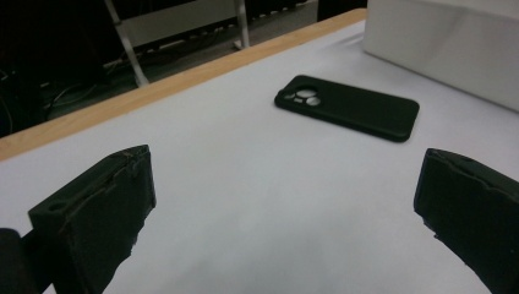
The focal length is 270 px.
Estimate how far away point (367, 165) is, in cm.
26.5
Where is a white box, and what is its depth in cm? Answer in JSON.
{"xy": [447, 42], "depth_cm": 32.3}
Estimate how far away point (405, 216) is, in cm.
22.2
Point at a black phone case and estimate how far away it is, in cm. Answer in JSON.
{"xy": [348, 107], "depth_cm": 31.9}
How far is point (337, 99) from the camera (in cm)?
33.2
